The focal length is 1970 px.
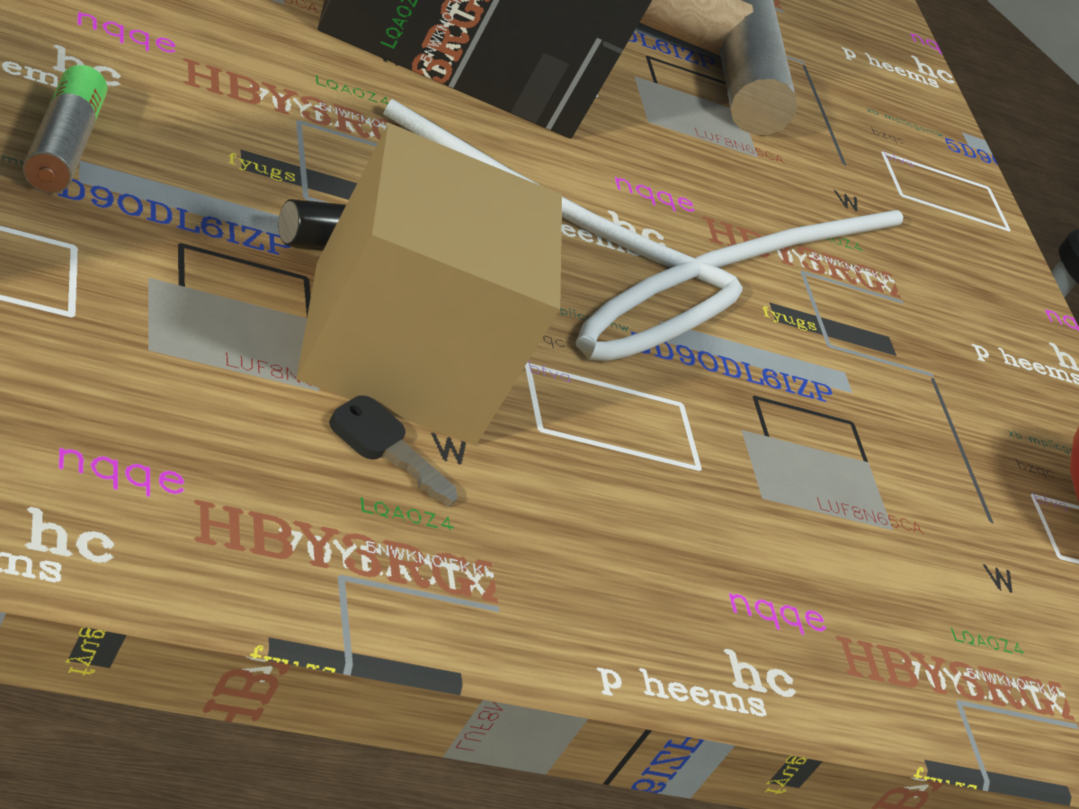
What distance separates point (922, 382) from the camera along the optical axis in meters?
0.723

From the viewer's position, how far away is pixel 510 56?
71.0 cm

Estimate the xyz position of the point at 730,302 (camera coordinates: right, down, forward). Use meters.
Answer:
(0.067, -0.036, 0.693)

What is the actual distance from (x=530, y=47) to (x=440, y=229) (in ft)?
0.587

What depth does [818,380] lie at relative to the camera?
0.692 metres

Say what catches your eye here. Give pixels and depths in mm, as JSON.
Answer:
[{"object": "cube", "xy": [433, 286], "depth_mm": 544}]

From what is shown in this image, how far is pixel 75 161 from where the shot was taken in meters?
0.573

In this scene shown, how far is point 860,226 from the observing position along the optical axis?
77.6cm

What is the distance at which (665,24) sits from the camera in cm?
81.6

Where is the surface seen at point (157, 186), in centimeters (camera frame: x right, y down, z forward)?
(-11.6, -6.6, 60.1)

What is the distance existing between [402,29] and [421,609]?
262 mm

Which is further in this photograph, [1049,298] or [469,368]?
[1049,298]

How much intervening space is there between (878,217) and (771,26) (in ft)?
0.317

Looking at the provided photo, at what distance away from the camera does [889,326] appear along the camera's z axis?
0.741 meters

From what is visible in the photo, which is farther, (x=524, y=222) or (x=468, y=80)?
(x=468, y=80)

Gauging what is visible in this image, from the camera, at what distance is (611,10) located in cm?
69.7

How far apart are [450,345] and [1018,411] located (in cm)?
27.5

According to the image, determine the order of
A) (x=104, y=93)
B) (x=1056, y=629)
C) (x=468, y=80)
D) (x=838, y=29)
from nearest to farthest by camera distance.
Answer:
1. (x=104, y=93)
2. (x=1056, y=629)
3. (x=468, y=80)
4. (x=838, y=29)
